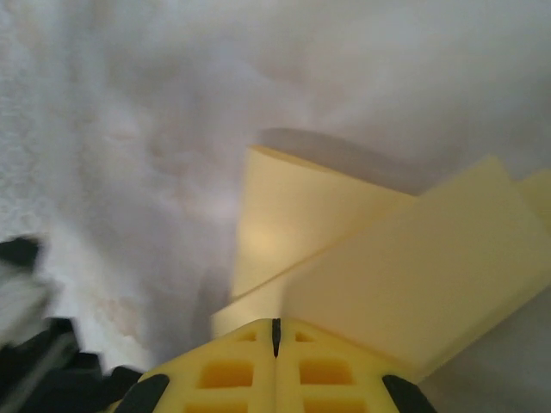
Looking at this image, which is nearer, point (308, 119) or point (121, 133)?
point (308, 119)

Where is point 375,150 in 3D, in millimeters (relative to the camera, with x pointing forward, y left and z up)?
(80, -24, 14)

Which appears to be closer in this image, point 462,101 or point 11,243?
point 462,101

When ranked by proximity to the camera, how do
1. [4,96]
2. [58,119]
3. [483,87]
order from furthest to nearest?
[4,96], [58,119], [483,87]

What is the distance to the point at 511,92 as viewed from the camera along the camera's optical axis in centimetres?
6.1

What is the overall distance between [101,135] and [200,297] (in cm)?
10.9

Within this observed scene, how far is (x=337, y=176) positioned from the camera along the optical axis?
8.6cm

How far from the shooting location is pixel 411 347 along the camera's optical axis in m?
0.07

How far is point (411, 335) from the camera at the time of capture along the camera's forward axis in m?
0.07

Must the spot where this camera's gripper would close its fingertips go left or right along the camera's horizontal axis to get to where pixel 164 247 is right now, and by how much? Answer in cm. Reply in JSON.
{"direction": "left", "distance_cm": 5.1}

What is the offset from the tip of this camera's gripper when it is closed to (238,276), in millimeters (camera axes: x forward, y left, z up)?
(24, 13, 12)

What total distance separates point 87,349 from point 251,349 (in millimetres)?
246

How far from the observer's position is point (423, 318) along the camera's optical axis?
7.0 centimetres

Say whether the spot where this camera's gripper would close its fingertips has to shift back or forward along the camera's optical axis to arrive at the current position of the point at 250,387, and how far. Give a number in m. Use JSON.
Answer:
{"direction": "back", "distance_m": 0.033}

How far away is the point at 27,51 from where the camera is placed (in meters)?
0.25

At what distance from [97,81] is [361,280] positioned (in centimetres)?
17.3

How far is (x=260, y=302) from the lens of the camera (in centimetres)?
10.6

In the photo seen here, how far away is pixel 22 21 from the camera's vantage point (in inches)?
9.82

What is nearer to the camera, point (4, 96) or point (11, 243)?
point (11, 243)

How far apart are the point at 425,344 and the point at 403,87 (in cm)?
5.5

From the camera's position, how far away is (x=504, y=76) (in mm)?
61

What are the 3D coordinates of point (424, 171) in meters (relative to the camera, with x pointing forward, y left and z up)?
(0.073, -0.032, 0.008)

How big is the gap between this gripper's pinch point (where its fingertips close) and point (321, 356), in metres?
0.03

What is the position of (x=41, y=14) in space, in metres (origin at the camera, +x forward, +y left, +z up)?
(0.220, 0.154, 0.129)

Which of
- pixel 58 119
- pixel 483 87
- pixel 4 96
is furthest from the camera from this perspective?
pixel 4 96

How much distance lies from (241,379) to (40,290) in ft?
0.17
